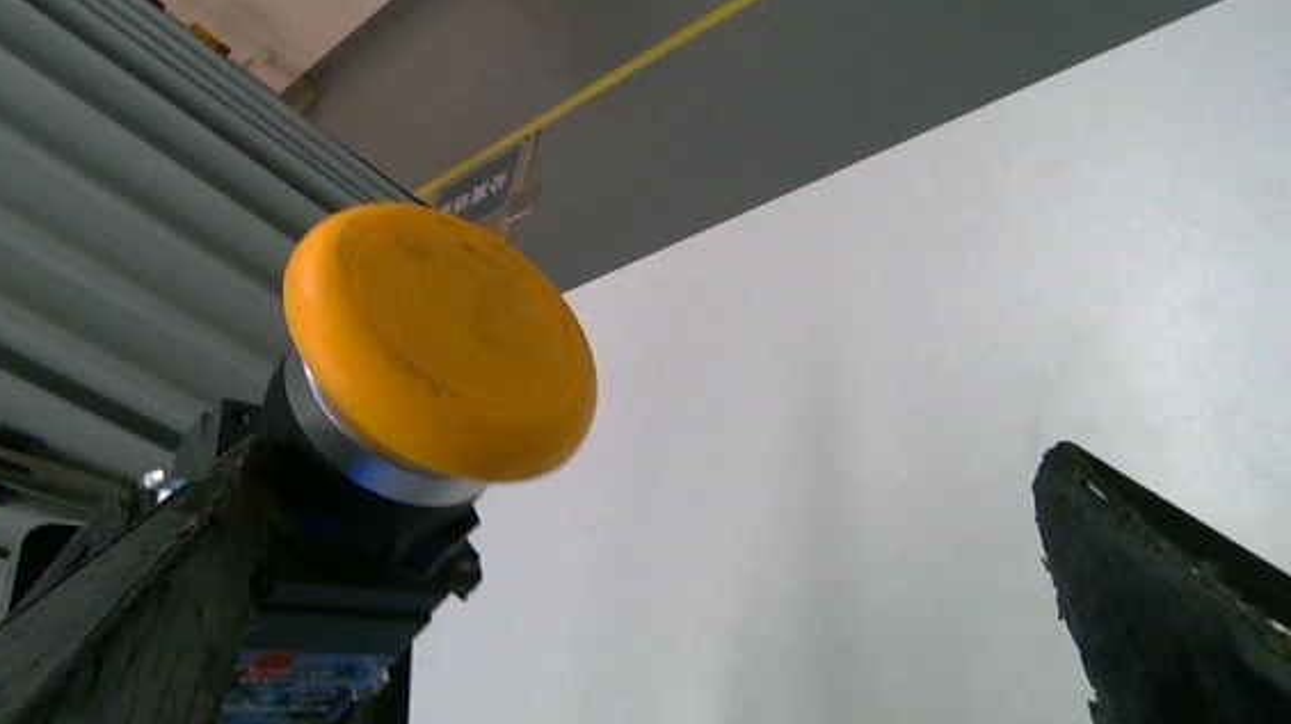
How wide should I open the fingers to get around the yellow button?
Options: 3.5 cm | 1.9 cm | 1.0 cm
3.5 cm
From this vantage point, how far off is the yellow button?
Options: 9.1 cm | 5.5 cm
9.1 cm
